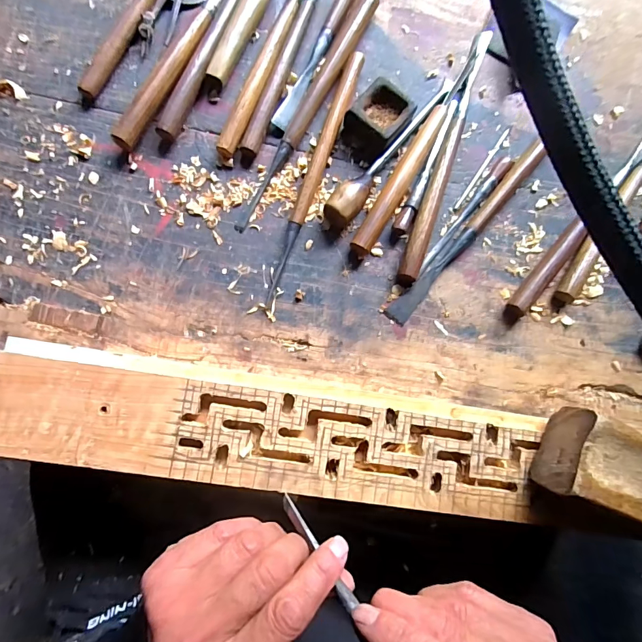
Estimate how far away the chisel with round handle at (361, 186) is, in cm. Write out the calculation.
Endpoints: (447, 79), (330, 229)
True size ≈ 17.0 cm
Apparent size = √((447 - 330)² + (229 - 79)²) = 190 px
Focal length ≈ 400 px
Depth = focal length × true size / apparent size = 400 × 17.0 / 190 = 35.8 cm
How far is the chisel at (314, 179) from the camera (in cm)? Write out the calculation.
Endpoints: (360, 52), (265, 306)
True size ≈ 23.9 cm
Apparent size = √((360 - 265)² + (306 - 52)²) = 271 px
Depth = focal length × true size / apparent size = 400 × 23.9 / 271 = 35.3 cm
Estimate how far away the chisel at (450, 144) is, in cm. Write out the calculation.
Endpoints: (484, 30), (403, 287)
True size ≈ 24.6 cm
Apparent size = √((484 - 403)² + (287 - 30)²) = 269 px
Depth = focal length × true size / apparent size = 400 × 24.6 / 269 = 36.6 cm
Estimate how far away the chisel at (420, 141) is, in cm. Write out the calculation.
Endpoints: (475, 59), (353, 257)
True size ≈ 21.2 cm
Apparent size = √((475 - 353)² + (257 - 59)²) = 233 px
Depth = focal length × true size / apparent size = 400 × 21.2 / 233 = 36.4 cm
